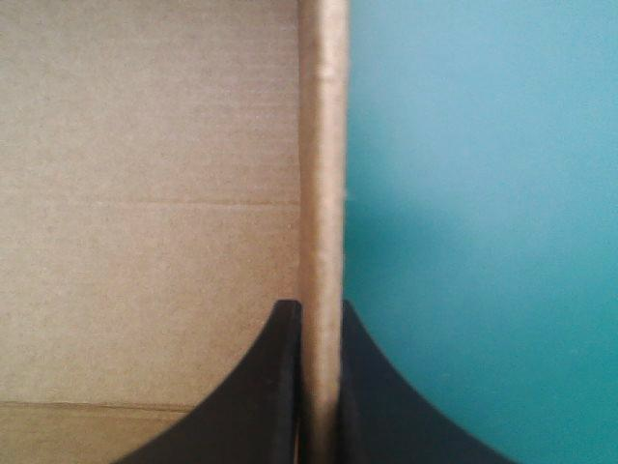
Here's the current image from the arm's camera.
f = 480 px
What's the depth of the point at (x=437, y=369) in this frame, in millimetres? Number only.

188

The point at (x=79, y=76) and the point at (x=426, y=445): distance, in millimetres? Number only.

162

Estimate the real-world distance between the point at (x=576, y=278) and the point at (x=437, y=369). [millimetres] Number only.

62

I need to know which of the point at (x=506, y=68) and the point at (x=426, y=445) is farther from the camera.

point at (x=506, y=68)

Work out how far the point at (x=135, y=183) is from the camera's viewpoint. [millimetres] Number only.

174

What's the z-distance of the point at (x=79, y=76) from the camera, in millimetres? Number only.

169

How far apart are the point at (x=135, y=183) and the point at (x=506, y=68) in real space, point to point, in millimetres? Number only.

138

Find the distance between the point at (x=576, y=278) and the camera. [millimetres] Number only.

179

